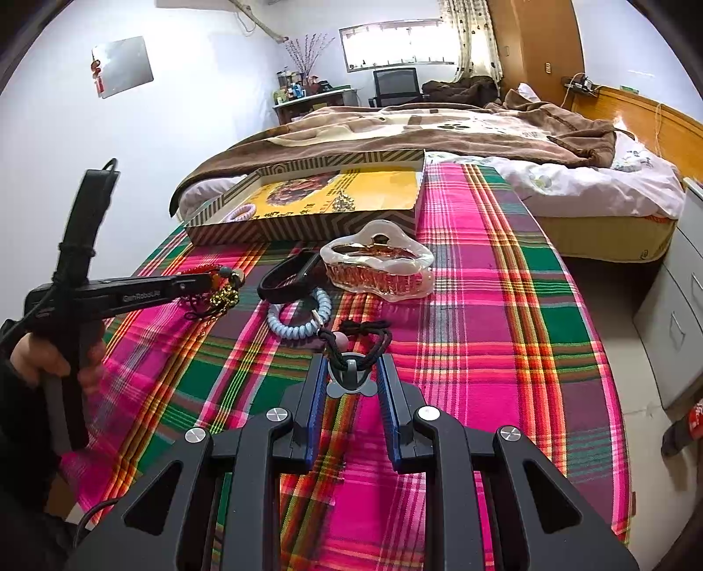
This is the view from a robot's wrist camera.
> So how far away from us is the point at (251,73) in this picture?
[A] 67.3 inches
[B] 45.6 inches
[A]
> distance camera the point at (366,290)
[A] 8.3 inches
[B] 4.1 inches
[A]
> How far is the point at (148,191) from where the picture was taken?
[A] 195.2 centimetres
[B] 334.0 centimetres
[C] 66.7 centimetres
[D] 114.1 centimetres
[D]
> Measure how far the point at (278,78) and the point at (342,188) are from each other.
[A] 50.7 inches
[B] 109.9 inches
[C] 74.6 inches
[B]
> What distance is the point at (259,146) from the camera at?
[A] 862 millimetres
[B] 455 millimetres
[A]
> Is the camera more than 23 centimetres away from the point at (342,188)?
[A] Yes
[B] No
[A]
